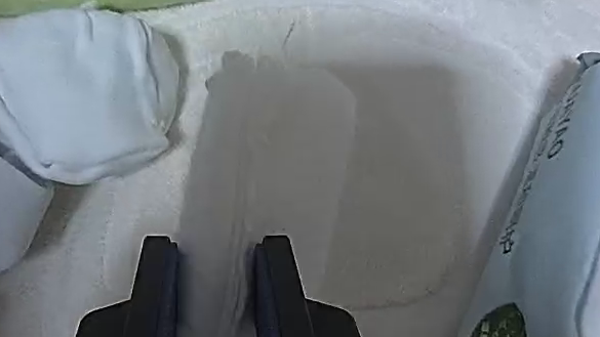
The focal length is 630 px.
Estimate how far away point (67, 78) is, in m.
0.185
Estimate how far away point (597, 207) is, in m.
0.141
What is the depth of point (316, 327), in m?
0.092
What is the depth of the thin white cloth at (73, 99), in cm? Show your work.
True size: about 5.5 cm
Edges: (49, 10), (96, 180)
Apparent size = sqrt((96 - 49)^2 + (180 - 10)^2) = 176 px
Distance from the camera = focal length * true size / apparent size = 630 * 5.5 / 176 = 19.7 cm
